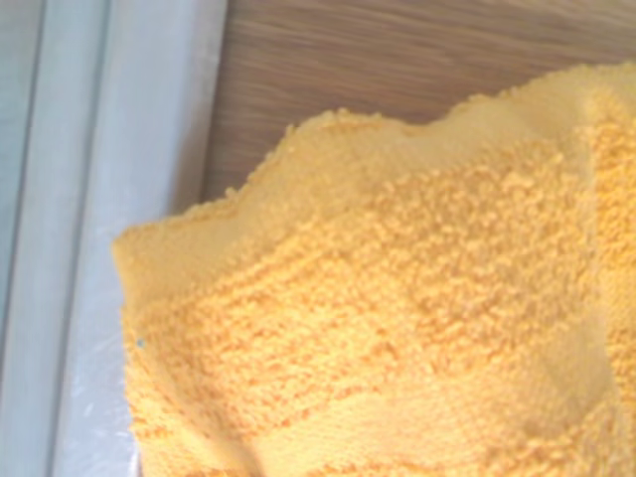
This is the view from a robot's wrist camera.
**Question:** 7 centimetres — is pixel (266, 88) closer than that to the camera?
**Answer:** No.

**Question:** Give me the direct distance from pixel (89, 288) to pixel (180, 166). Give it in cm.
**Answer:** 4 centimetres.

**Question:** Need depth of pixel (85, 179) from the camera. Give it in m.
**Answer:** 0.14 metres.

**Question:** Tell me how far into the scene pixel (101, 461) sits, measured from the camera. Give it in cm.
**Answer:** 15 centimetres.

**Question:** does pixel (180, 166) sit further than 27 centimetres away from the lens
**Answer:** No.

